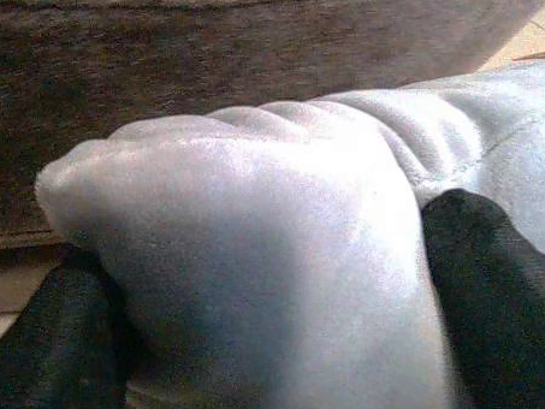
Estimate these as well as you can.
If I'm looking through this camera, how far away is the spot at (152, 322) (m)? 0.071
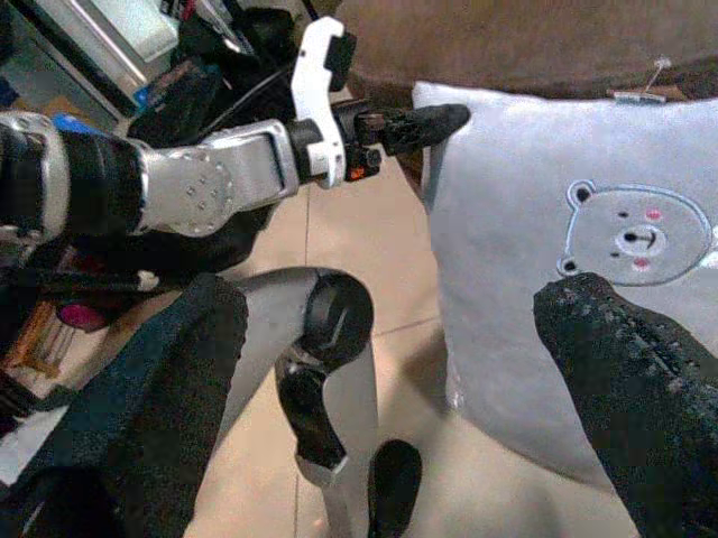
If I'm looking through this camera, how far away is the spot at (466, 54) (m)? 0.385
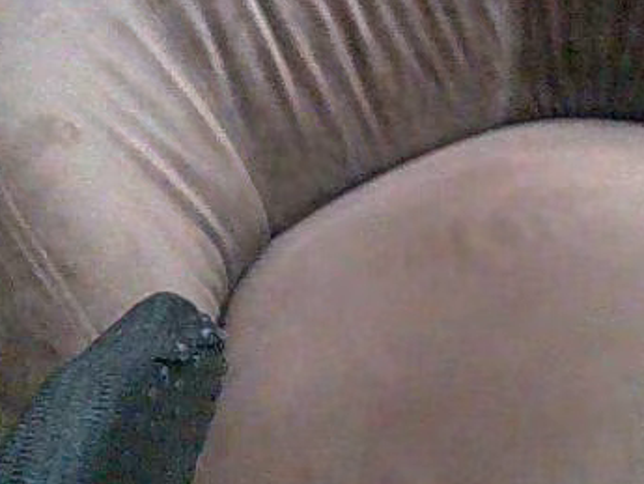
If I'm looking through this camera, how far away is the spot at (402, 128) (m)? 0.786
